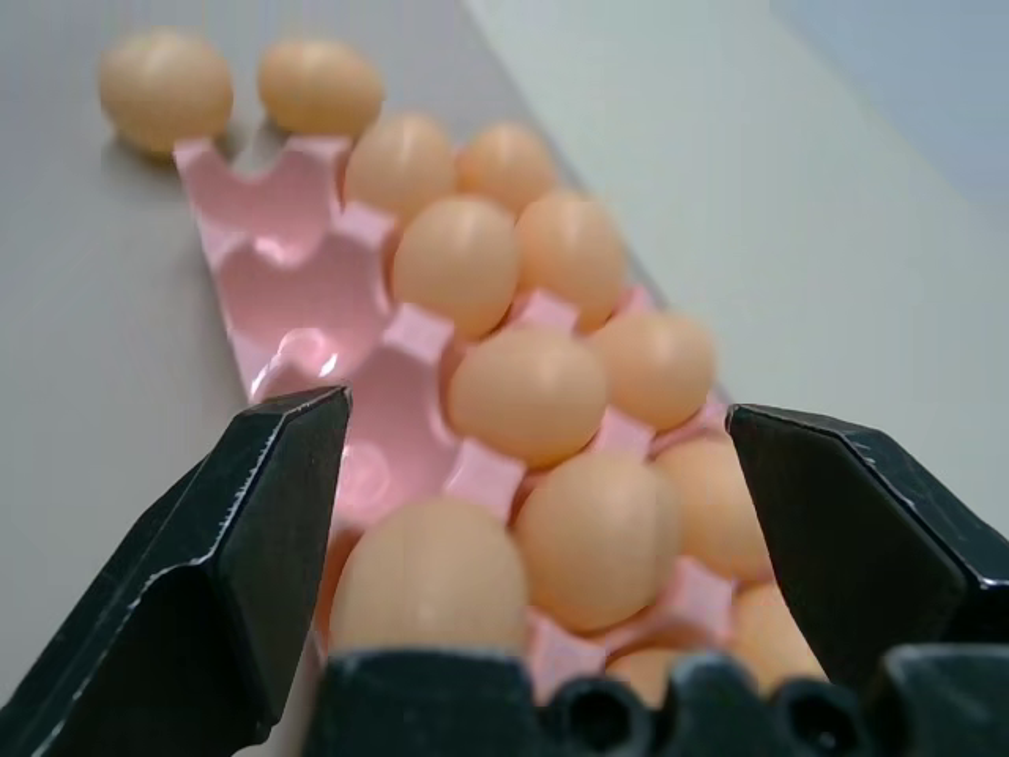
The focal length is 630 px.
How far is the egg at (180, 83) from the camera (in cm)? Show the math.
Actual span: about 4.8 cm
Edge pixels: (104, 113), (227, 65)
Apparent span = sqrt((227 - 104)^2 + (113 - 65)^2) = 132 px
Depth = focal length * actual span / apparent span = 630 * 4.8 / 132 = 22.9 cm
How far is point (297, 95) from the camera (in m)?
0.237
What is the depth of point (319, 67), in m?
0.241
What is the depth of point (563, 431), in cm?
16.1
